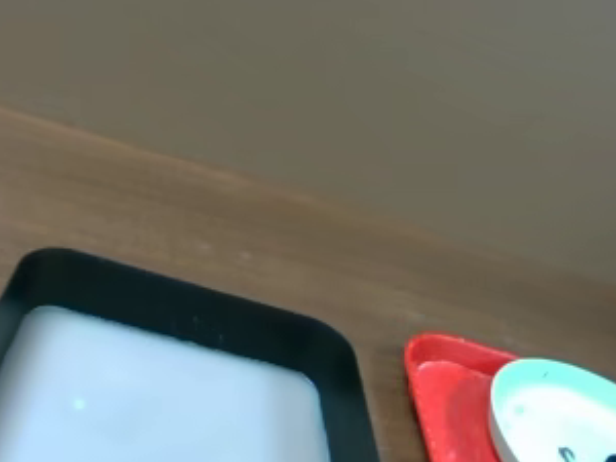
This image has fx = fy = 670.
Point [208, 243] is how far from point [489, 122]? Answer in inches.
11.8
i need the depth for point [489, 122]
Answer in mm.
633
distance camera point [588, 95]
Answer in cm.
63.5
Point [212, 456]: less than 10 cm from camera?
No.
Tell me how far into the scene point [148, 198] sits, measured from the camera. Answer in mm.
520
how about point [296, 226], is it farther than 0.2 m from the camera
Yes.
